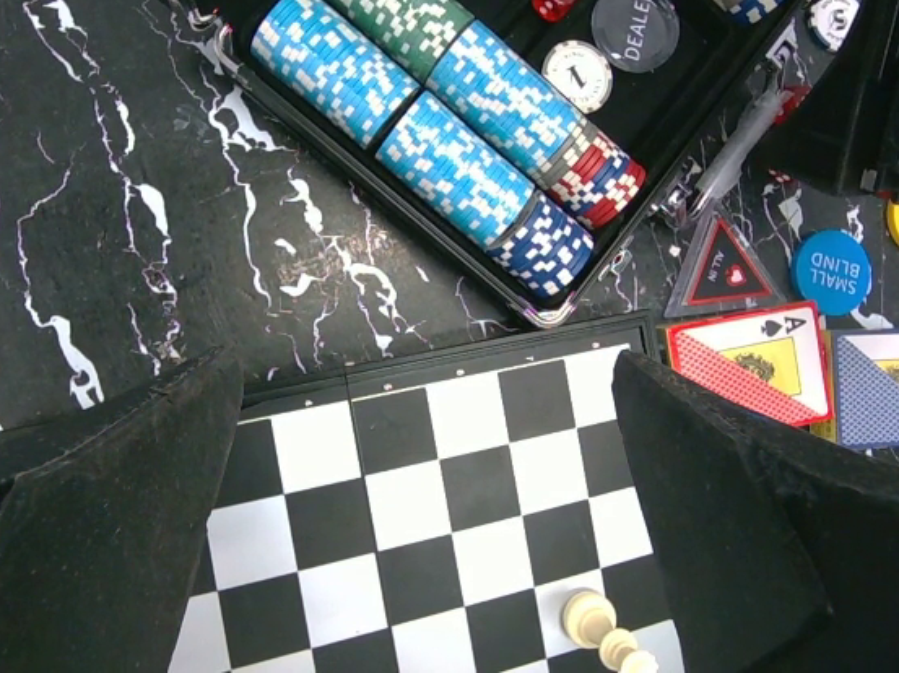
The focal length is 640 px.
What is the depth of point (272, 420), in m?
0.289
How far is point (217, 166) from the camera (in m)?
0.310
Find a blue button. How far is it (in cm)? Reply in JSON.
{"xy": [831, 270], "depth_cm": 36.6}
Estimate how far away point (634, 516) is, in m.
0.319
